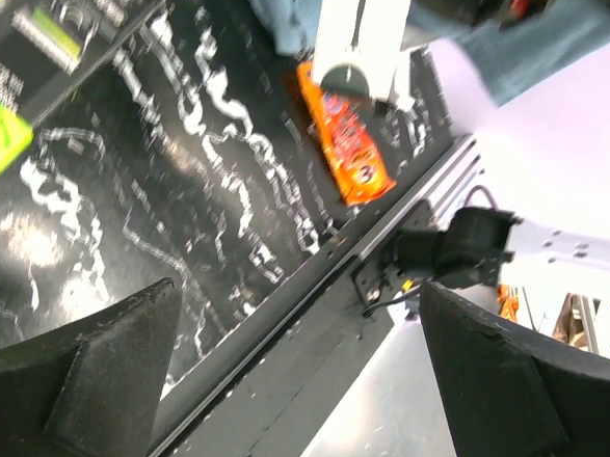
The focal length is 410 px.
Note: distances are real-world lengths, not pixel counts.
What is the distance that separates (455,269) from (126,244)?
33.5 centimetres

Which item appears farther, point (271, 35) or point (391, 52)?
point (271, 35)

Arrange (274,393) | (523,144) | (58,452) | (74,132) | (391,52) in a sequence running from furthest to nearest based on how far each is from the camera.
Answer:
(523,144)
(274,393)
(74,132)
(391,52)
(58,452)

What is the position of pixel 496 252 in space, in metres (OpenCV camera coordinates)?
(0.201, 0.026, 0.422)

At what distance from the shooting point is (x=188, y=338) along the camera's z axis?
0.34 metres

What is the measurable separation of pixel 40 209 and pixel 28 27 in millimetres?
112

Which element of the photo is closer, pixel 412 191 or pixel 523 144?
pixel 412 191

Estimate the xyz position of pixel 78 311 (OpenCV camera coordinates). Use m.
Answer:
(-0.162, 0.059, 0.287)

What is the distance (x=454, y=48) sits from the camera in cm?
64.8

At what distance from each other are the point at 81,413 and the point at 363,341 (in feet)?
1.44

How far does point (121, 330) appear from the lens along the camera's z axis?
0.324 feet

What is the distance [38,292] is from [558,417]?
30.2 cm

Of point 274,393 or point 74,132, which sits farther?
point 274,393

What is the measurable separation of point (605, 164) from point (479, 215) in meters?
0.32

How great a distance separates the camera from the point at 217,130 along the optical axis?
1.218 feet

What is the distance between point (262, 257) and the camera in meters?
0.40

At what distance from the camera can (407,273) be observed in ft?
1.71

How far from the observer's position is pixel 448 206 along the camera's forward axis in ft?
2.14

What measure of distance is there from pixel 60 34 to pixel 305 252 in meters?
0.28

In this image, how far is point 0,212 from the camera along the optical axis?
0.851 feet

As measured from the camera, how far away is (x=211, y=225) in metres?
0.36

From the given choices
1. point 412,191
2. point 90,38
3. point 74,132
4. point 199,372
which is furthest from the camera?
point 412,191

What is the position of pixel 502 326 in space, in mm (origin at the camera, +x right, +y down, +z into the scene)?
(50, 25, 100)
